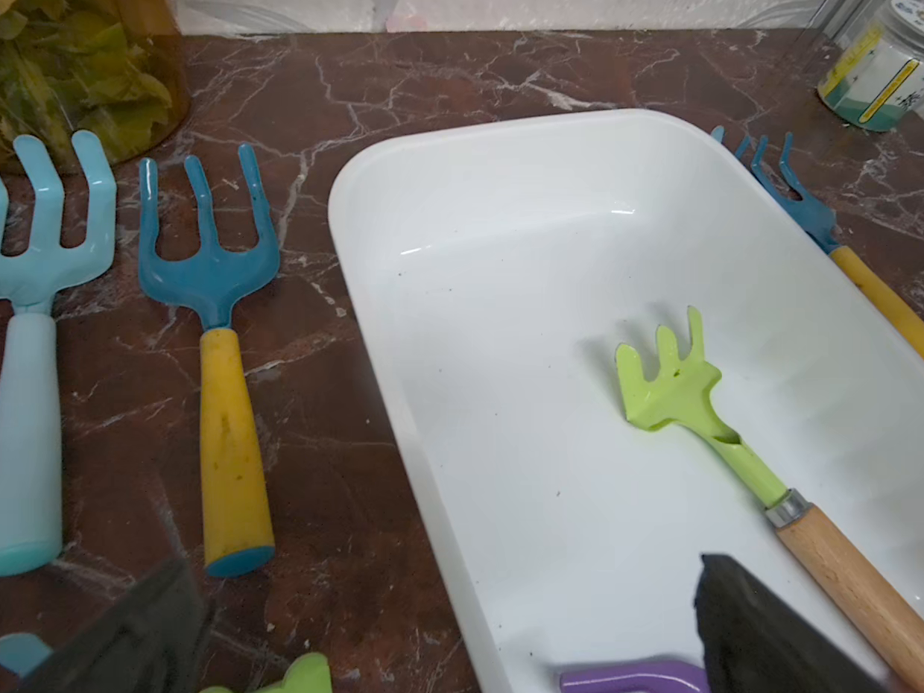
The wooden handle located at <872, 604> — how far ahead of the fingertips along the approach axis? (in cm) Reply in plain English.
That'd be 7.8cm.
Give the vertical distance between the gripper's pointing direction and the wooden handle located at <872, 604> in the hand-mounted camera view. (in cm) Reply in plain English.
Estimate: 12.6cm down.
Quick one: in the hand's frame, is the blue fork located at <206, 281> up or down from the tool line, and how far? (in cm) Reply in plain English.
The gripper should go 2.3cm down.
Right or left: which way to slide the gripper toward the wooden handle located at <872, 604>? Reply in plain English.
Should be right.
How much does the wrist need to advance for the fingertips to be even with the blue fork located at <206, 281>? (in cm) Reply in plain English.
The blue fork located at <206, 281>: 17.7cm.
